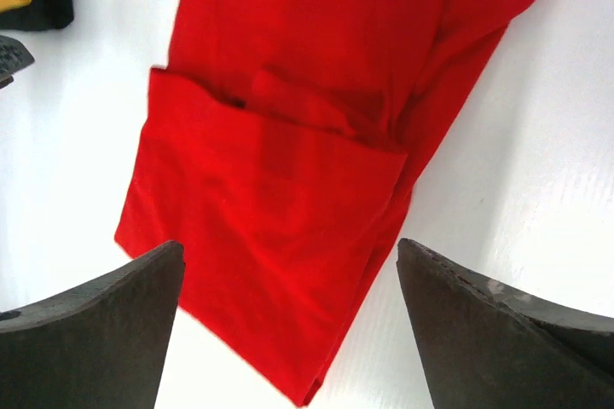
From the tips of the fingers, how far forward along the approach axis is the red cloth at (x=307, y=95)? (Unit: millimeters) Roughly 120 millimeters ahead of the tips.
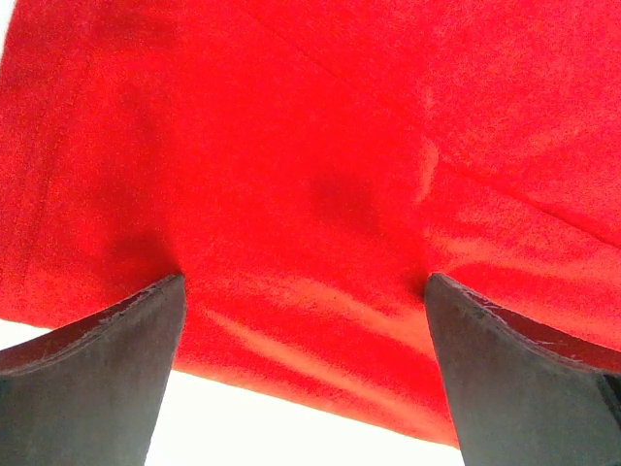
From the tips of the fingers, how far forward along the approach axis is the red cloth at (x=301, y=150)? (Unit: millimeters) Roughly 27 millimeters ahead of the tips.
